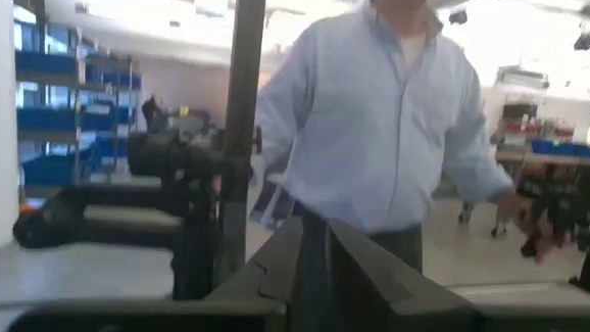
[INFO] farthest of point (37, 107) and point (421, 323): point (37, 107)
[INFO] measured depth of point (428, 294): 2.3 inches
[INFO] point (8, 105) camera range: 92.6 inches
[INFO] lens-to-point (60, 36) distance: 132.1 inches
